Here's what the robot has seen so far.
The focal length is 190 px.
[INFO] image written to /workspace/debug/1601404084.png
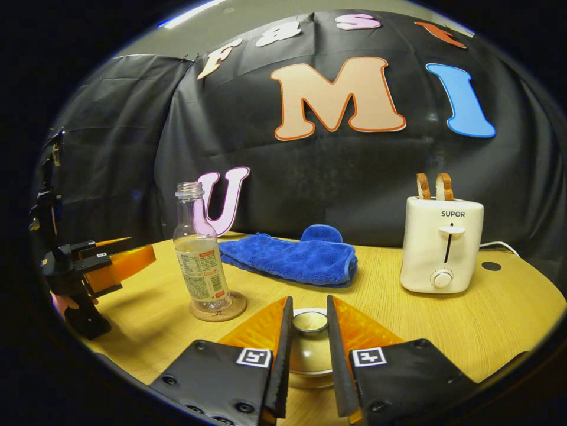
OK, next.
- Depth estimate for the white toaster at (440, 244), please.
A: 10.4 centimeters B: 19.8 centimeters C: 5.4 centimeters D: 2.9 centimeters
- B
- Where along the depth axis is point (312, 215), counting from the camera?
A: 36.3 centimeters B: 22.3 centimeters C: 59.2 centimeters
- C
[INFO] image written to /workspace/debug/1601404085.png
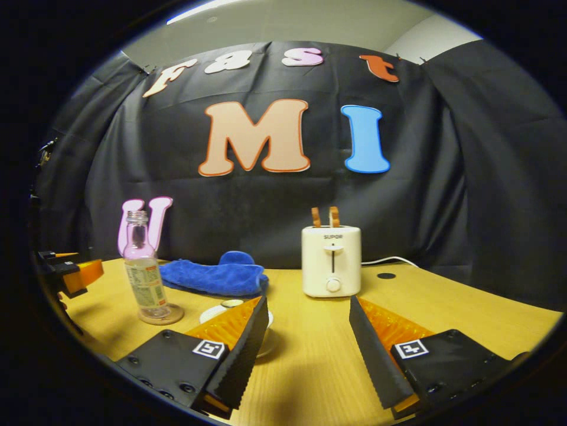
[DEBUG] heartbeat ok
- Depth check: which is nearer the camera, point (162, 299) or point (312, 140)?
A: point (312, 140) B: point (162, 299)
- B
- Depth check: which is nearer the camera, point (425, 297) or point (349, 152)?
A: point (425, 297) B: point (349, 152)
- A
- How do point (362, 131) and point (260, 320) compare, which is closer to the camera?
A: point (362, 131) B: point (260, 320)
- B
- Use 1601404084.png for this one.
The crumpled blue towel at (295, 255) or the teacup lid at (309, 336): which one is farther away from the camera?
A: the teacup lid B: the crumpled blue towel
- B
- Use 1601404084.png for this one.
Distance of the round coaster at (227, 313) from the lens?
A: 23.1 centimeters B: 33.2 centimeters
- A
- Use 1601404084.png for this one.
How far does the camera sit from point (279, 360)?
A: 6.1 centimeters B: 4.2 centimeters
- A
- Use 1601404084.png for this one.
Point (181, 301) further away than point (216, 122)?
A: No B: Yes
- A
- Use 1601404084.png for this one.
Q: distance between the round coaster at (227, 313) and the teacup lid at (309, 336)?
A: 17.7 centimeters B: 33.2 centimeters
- A
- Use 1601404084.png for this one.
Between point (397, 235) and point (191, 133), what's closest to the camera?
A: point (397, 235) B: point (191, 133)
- A
